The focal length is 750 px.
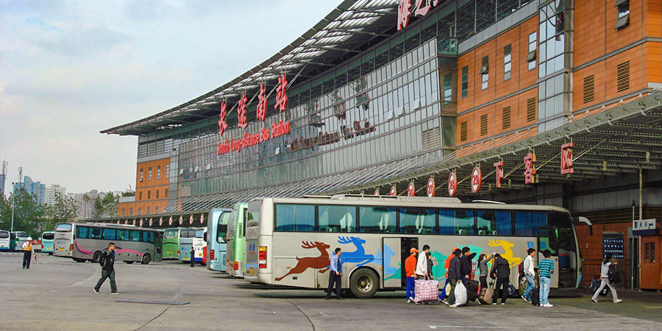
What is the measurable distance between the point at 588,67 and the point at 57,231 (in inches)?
1639

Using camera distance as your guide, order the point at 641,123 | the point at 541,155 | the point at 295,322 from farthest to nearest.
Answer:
the point at 541,155, the point at 641,123, the point at 295,322

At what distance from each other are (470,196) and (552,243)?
62.3ft

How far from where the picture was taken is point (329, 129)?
217 ft

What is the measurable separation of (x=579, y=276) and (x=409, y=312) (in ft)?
34.8

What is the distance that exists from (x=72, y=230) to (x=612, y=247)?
39.2 m

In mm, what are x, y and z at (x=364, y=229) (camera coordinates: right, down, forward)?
(1097, 2109, 24547)

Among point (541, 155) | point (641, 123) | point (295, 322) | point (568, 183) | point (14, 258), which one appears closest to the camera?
point (295, 322)

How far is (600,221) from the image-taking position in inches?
1361

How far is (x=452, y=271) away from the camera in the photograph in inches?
835

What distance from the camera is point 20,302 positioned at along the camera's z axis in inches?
722

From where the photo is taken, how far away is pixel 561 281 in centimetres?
2630

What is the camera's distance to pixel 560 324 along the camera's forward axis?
636 inches

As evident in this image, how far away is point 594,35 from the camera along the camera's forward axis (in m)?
34.0

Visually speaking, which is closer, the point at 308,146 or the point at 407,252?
the point at 407,252

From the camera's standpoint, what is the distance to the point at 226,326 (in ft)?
47.4

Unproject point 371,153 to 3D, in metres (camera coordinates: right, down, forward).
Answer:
(3.17, -0.94, 58.12)

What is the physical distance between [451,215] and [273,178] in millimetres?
53795

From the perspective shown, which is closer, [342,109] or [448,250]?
[448,250]

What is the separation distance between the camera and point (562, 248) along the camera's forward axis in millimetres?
26469

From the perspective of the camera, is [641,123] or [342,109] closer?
[641,123]

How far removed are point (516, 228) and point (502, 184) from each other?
13.0 meters

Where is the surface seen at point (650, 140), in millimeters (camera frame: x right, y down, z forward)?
(10791, -857, 25297)
